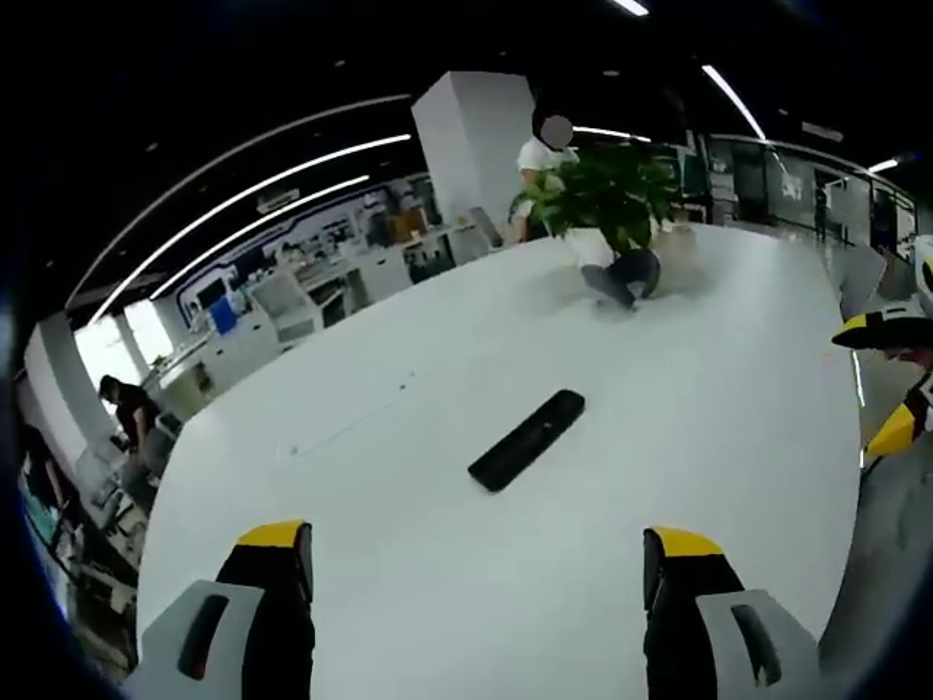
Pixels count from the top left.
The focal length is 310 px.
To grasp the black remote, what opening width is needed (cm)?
3.8 centimeters
